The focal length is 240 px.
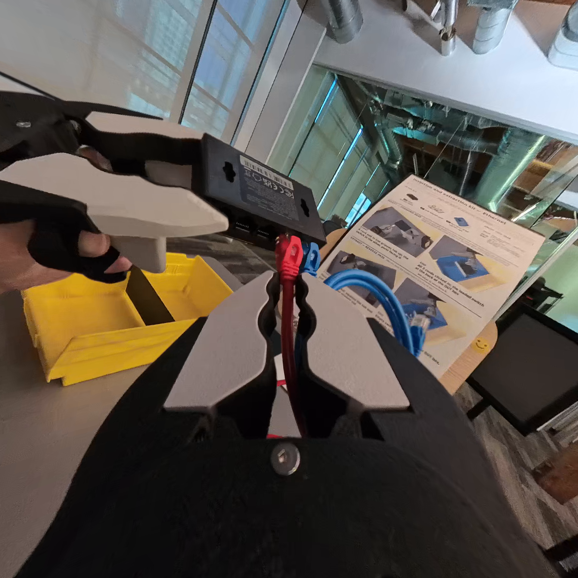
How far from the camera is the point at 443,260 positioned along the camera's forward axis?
44.2 cm

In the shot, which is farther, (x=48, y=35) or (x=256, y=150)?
(x=256, y=150)

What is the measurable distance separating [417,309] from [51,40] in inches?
116.29

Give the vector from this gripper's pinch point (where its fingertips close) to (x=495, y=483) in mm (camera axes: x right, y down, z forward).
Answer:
(44, 47, -95)

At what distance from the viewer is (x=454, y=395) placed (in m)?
2.863

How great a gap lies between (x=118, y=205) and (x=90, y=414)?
13.10 inches

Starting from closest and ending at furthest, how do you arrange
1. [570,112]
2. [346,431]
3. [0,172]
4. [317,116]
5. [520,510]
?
[346,431], [0,172], [520,510], [570,112], [317,116]

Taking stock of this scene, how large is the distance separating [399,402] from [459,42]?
344.1 cm

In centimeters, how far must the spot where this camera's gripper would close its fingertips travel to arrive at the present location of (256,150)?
363.3

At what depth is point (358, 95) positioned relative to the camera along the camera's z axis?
13.744 ft

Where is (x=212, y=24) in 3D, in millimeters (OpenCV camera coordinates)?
(-734, -2555, 2341)

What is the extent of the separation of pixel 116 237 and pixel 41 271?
0.275ft

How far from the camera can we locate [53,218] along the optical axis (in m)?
0.101

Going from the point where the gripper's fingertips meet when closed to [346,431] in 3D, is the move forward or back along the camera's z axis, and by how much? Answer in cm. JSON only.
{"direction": "back", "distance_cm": 8.7}

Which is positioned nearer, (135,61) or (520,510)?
(520,510)

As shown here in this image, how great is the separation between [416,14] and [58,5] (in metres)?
2.978

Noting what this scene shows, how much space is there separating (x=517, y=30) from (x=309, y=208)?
10.900 ft

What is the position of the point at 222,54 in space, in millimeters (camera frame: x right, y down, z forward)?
(-704, -2461, 2549)

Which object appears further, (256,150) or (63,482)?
(256,150)

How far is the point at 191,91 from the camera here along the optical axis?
2543 mm

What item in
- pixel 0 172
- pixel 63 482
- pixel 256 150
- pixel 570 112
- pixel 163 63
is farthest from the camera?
pixel 256 150

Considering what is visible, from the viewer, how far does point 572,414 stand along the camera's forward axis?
3.193 meters

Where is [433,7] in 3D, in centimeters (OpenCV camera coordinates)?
(135.3, -262.6, 226.4)

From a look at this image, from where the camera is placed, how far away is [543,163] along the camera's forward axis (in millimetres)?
3076

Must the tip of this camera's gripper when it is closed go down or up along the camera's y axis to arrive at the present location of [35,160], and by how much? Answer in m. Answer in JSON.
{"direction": "up", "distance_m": 0.050}

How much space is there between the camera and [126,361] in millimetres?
359

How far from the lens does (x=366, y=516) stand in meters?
0.043
